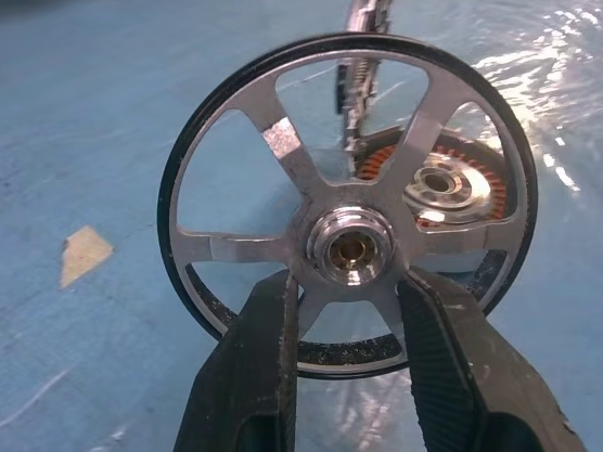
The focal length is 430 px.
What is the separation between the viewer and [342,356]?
0.347 feet

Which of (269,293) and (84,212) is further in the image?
(84,212)

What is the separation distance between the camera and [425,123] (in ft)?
0.298

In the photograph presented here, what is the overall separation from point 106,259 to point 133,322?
4.0 centimetres

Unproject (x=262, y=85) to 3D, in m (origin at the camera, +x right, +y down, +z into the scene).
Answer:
(-0.008, -0.029, 0.088)

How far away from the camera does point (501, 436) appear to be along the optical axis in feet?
0.188

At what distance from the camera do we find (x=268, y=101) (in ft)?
0.292

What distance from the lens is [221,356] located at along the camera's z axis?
0.068 meters

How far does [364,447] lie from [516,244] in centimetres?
9.0

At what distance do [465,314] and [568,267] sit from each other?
0.180 m

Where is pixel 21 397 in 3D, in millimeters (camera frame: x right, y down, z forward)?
(-102, 63, 151)

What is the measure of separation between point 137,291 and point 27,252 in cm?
6.1

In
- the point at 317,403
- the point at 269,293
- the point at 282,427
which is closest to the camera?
the point at 282,427

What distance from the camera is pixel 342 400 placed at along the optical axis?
15.6 cm

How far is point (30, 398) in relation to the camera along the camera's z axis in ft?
0.493

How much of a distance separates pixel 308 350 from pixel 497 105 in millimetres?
72

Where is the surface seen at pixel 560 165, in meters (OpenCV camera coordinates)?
(0.173, -0.041, 0.284)

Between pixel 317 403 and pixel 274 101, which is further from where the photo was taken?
pixel 317 403

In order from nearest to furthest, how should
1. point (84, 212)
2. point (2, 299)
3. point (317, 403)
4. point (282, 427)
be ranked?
point (282, 427) → point (317, 403) → point (2, 299) → point (84, 212)

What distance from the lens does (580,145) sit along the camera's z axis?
0.303 metres

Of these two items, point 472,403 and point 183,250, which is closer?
point 472,403

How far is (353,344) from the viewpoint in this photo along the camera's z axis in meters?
0.106

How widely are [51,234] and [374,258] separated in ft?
0.594
